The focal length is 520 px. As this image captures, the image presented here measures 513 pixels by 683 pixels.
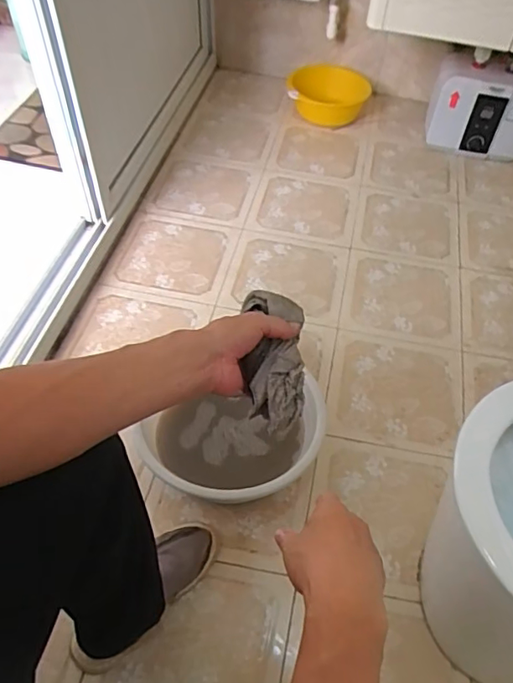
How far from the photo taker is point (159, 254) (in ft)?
4.558

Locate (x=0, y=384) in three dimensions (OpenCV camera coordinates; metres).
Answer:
(-0.202, 0.037, 0.424)

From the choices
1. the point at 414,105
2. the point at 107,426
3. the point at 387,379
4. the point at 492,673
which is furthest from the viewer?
the point at 414,105

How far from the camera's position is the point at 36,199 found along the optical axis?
165.3 centimetres

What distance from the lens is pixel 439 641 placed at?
2.594ft

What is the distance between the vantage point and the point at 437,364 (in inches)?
47.43

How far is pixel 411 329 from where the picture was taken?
125.7cm

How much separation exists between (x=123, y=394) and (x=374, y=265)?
108.4 cm

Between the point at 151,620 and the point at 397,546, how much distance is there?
44.8 centimetres

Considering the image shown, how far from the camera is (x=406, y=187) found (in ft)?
5.392

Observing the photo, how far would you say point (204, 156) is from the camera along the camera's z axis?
1.687 meters

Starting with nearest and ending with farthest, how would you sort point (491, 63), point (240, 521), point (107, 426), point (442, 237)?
point (107, 426)
point (240, 521)
point (442, 237)
point (491, 63)

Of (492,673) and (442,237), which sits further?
(442,237)

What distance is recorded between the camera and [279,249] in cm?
143.5

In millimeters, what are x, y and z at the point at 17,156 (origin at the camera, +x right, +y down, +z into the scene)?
(-675, -515, 1593)

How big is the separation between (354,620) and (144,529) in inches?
15.39

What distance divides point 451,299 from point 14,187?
1.313m

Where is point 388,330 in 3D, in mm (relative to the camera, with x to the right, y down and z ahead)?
(322, -22, 1262)

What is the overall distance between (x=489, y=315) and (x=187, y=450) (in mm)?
833

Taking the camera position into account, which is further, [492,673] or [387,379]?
[387,379]

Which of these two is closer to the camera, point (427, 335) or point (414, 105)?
point (427, 335)

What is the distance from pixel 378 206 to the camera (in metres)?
1.579

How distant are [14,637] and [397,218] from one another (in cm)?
136.0
